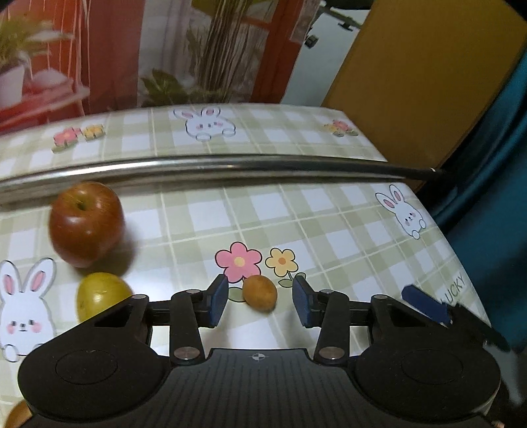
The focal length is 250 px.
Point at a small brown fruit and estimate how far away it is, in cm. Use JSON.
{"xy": [259, 293], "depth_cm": 18.0}
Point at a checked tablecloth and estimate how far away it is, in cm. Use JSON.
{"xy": [329, 230], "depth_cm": 26.5}
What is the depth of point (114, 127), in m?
0.272
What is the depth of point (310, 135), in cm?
37.7
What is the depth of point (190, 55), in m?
0.430
